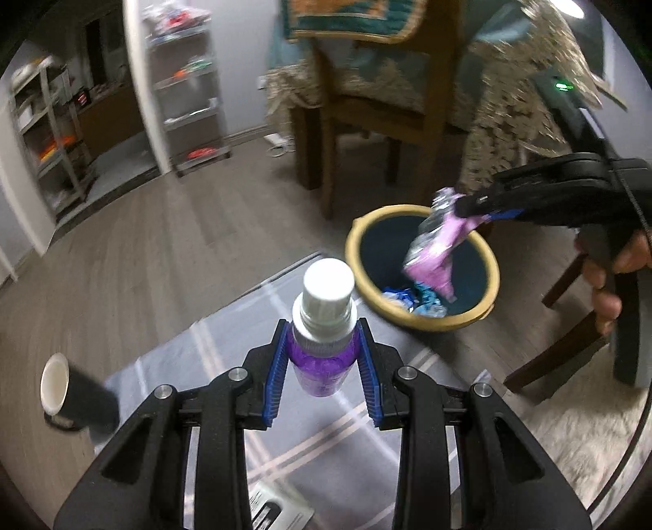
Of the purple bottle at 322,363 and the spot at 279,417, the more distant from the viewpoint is the spot at 279,417.
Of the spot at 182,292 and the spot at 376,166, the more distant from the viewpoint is the spot at 376,166.
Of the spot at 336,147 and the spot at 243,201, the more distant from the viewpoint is the spot at 243,201.
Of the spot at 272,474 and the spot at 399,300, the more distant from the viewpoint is the spot at 399,300.
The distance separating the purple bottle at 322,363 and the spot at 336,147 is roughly 72.0 centimeters.
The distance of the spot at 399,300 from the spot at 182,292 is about 60.4 centimeters.
